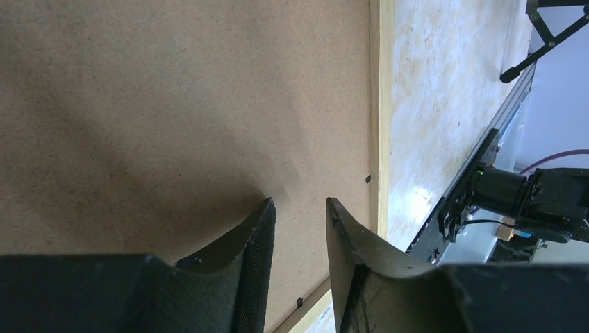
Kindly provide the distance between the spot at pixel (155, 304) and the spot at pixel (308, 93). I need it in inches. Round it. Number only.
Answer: 5
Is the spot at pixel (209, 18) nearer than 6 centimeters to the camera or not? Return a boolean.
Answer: False
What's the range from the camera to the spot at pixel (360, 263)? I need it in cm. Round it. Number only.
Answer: 7
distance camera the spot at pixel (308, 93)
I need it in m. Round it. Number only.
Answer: 0.15
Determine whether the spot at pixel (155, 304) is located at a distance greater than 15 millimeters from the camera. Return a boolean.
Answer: True
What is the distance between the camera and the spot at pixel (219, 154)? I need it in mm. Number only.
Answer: 125
